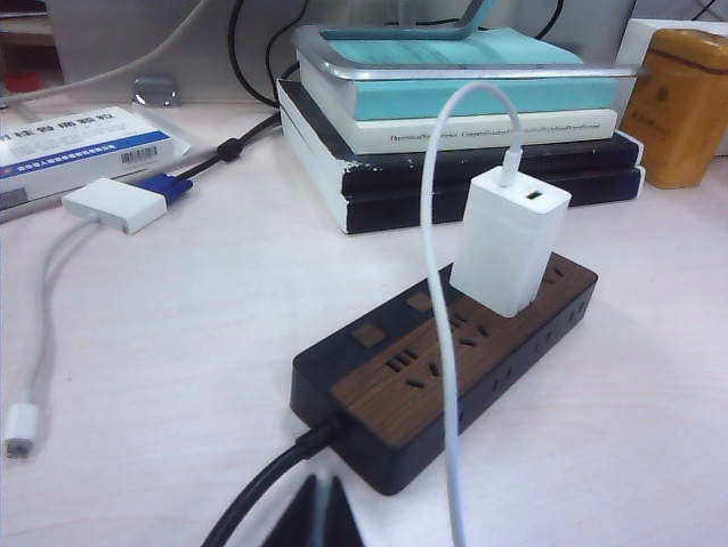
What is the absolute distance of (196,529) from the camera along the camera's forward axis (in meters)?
0.21

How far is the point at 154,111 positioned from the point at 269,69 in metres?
0.13

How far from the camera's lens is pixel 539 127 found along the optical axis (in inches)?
17.47

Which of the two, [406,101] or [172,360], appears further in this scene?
[406,101]

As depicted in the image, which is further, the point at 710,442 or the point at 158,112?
the point at 158,112

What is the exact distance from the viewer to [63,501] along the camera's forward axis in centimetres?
21.5

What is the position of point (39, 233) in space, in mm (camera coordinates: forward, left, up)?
(368, 226, 28)

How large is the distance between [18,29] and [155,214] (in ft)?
1.19

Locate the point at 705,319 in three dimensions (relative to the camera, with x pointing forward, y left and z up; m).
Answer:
(0.345, -0.229, -0.031)

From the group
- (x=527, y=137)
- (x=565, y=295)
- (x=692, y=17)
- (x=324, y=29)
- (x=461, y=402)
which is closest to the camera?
(x=461, y=402)

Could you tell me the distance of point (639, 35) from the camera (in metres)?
0.56

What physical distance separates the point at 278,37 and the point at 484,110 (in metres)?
0.26

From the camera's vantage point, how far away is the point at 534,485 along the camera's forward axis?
9.30 inches

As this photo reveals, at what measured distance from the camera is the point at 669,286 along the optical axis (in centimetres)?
37.4

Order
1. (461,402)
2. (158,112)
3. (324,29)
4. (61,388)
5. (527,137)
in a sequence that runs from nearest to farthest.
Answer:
(461,402) < (61,388) < (527,137) < (324,29) < (158,112)

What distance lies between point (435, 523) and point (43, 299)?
0.26 metres

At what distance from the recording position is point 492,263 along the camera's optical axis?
0.27 meters

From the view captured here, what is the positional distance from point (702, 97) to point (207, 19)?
1.592 feet

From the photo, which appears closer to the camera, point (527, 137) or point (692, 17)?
point (527, 137)

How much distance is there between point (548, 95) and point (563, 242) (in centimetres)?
13.2

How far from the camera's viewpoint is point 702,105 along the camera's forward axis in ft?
1.52

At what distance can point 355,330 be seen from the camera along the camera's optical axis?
0.862 ft

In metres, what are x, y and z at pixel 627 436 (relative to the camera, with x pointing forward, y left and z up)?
(0.262, -0.134, -0.083)
